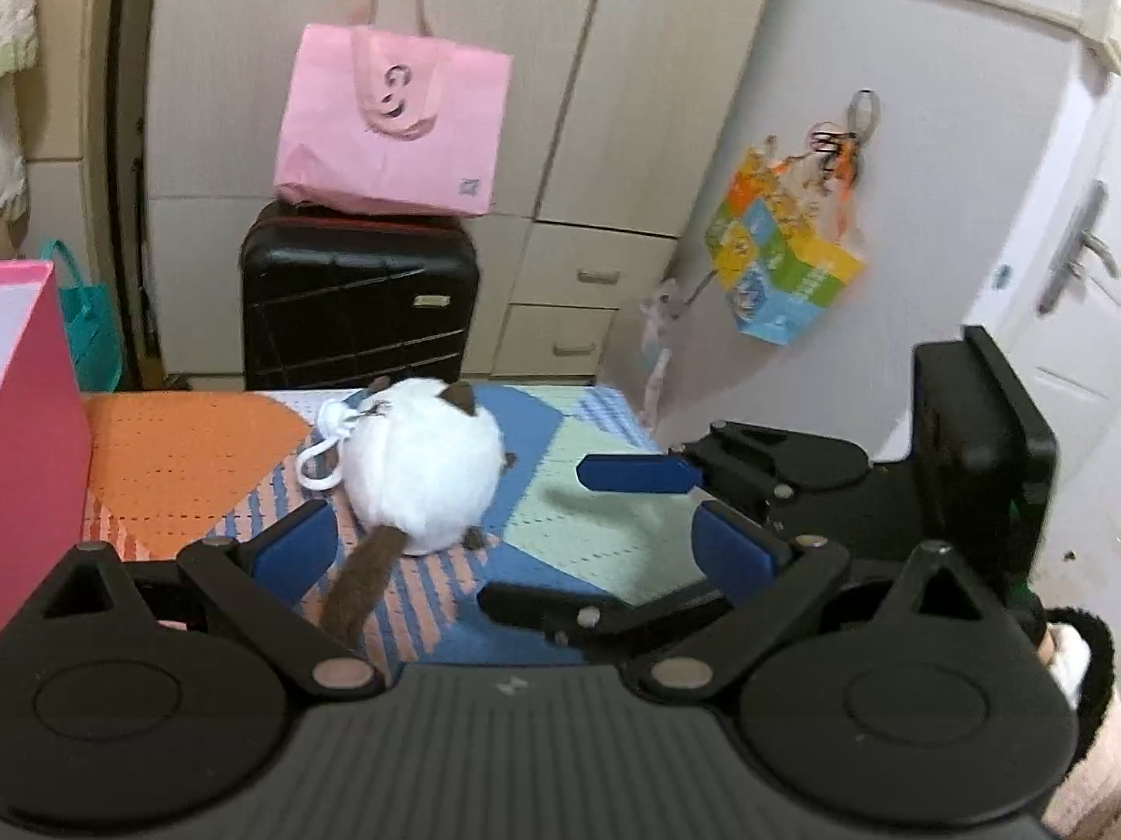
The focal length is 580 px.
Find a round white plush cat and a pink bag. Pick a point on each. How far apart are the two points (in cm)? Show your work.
Round white plush cat: at (422, 465), depth ≈ 23.1 cm
Pink bag: at (392, 122), depth ≈ 74.9 cm
Gap across the image ≈ 40.8 cm
Depth gap = 74.9 − 23.1 = 51.8 cm
Distance = √(gap across the image² + depth gap²) = √(40.8² + 51.8²) = 65.9 cm
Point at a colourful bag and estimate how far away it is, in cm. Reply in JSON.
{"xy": [779, 272], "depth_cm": 75.3}
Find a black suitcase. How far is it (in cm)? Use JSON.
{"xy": [349, 300], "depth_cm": 78.4}
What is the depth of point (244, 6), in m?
0.67
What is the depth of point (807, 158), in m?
0.76
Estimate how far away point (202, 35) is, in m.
0.67
